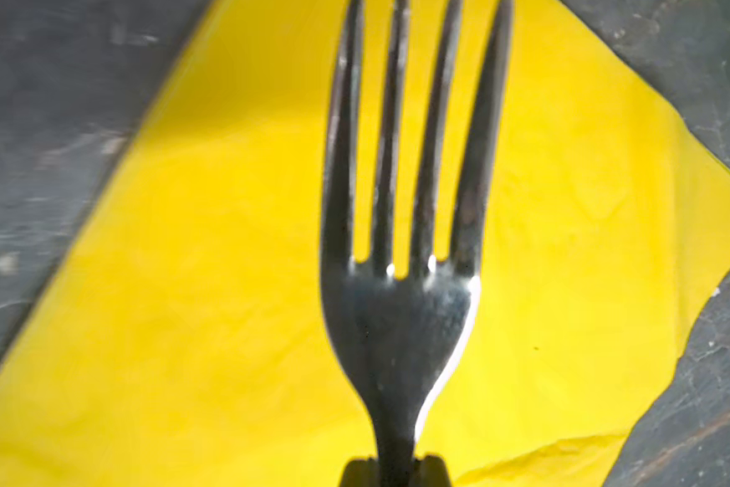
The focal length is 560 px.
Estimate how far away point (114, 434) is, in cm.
16.8
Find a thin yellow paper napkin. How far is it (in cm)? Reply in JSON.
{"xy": [172, 414], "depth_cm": 17.1}
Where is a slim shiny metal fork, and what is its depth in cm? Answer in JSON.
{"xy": [395, 320], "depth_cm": 8.6}
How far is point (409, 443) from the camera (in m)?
0.09
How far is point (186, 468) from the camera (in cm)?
17.5
